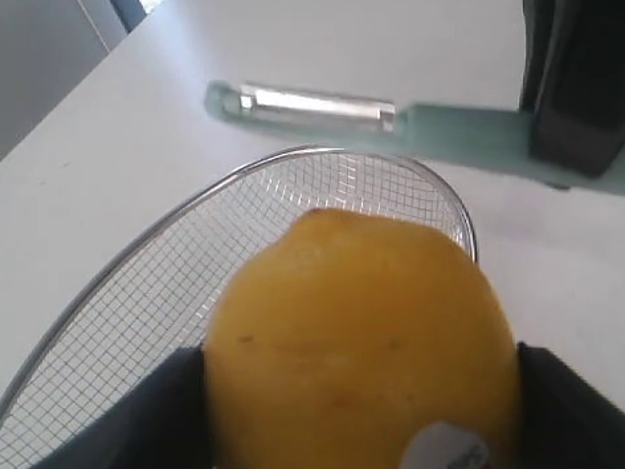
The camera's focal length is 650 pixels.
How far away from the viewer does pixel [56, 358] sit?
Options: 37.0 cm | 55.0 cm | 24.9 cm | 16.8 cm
37.0 cm
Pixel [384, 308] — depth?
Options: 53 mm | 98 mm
98 mm
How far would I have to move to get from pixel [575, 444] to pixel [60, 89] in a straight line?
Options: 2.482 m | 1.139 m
1.139 m
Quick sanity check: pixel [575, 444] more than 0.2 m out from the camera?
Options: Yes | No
No
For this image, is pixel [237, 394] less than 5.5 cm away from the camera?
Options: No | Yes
No
